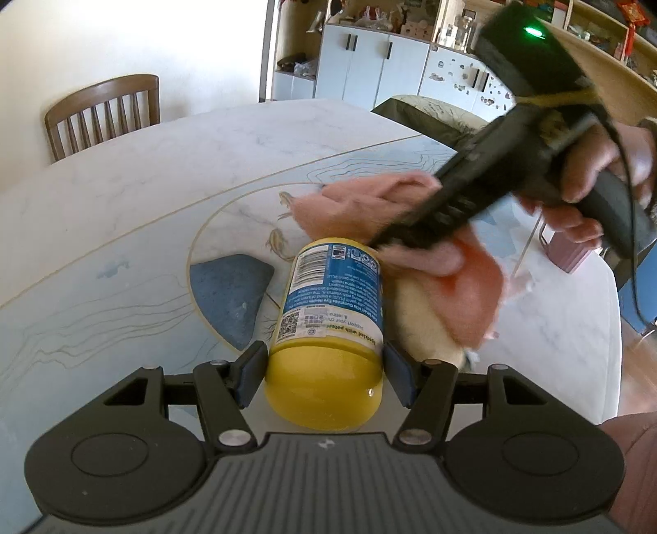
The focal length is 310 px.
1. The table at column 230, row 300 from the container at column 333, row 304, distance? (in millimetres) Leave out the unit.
112
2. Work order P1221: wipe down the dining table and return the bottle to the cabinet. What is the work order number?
P1221
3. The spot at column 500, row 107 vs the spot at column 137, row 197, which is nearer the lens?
spot at column 137, row 197
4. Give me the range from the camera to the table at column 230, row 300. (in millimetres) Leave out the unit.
229
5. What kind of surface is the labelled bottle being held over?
It is over a pale, marble-patterned table with curved edges.
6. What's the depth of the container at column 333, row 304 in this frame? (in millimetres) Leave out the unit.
146
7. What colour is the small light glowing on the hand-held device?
Bright green
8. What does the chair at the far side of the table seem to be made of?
It seems to be made of wood.
